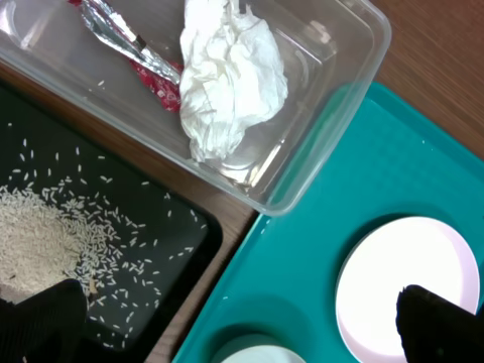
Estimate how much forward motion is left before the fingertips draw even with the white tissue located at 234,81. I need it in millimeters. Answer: 234 mm more.
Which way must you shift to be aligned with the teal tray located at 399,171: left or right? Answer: Hmm, right.
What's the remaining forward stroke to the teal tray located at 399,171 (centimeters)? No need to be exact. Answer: 28 cm.
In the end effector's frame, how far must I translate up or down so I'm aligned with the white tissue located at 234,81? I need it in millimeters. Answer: The gripper should go 25 mm up.
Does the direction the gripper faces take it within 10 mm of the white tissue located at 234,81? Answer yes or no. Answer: no
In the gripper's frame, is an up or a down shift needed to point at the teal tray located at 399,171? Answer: Shift down.
